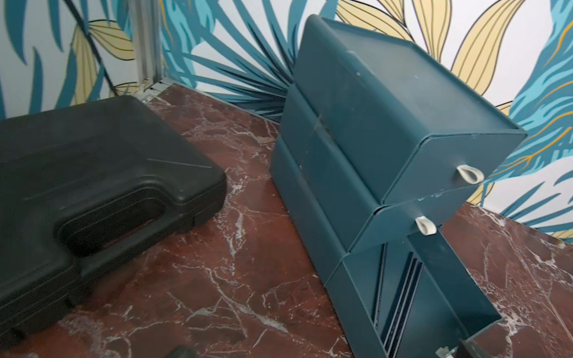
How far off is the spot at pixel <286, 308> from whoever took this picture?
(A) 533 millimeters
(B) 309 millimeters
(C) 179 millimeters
B
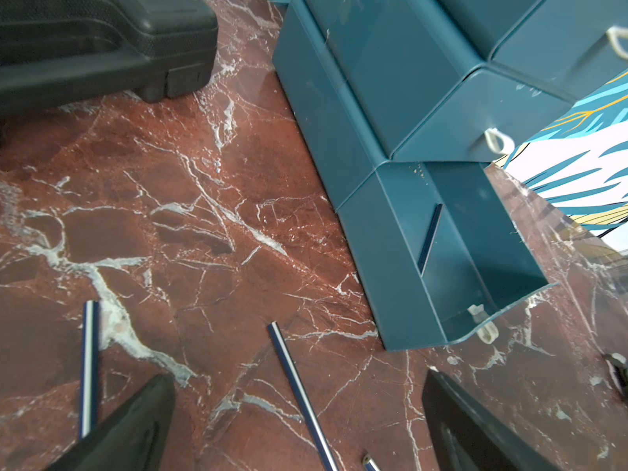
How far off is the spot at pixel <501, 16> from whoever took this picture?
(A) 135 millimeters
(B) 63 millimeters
A
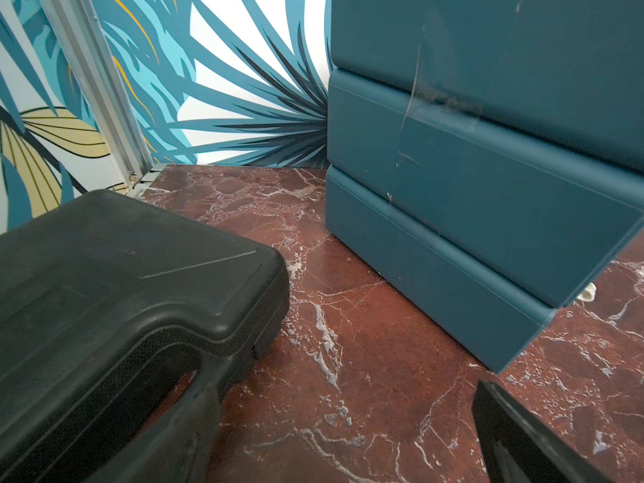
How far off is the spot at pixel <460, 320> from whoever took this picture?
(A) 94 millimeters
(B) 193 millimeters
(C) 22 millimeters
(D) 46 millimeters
B
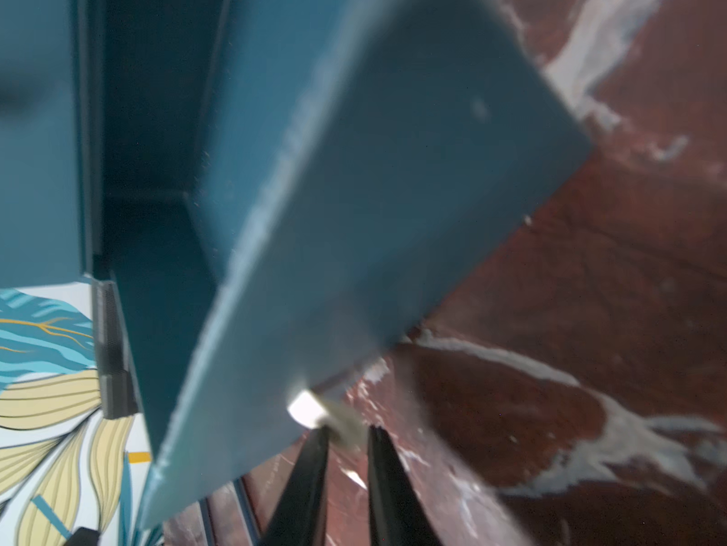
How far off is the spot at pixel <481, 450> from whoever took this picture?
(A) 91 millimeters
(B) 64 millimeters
A
